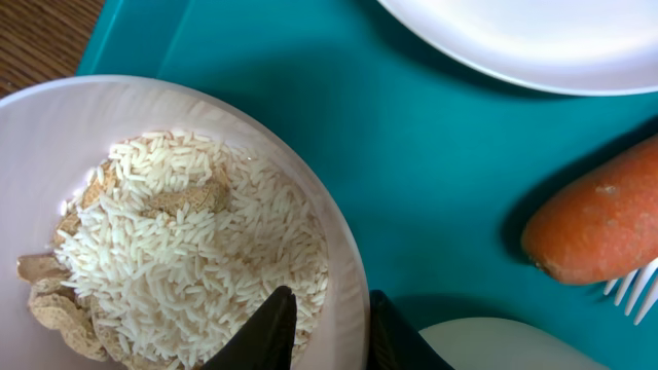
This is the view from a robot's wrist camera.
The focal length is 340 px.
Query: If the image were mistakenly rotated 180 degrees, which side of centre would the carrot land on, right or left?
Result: left
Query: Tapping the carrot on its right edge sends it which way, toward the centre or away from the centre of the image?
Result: toward the centre
